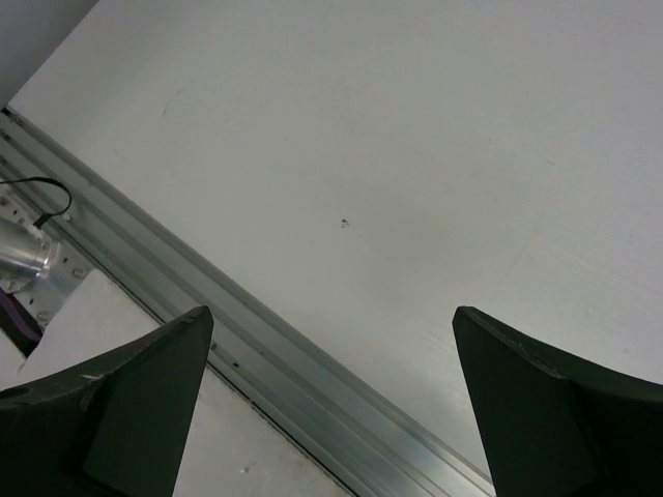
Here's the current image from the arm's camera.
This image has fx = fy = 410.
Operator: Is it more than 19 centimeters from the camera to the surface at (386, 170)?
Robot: Yes.
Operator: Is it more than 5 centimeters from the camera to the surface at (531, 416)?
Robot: Yes.
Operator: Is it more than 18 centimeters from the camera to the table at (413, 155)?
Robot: Yes.
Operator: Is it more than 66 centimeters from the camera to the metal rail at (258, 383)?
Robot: No.
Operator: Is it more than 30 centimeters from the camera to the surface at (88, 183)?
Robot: Yes.
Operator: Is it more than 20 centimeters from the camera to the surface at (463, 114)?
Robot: Yes.
